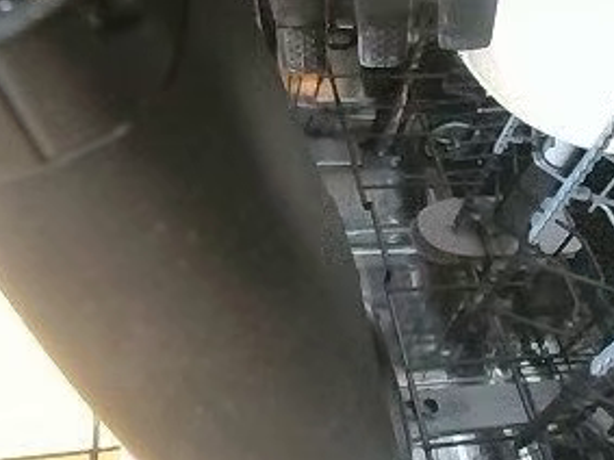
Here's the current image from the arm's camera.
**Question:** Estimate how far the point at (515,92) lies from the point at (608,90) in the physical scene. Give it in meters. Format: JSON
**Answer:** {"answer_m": 0.061}

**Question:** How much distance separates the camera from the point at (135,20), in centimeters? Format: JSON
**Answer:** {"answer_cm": 4.3}

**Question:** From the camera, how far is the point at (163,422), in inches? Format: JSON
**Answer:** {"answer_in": 2.6}

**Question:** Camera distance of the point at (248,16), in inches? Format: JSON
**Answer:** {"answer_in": 2.1}

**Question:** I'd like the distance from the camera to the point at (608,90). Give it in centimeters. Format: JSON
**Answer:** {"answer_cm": 39.8}

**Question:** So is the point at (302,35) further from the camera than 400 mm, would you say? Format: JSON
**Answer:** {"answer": false}

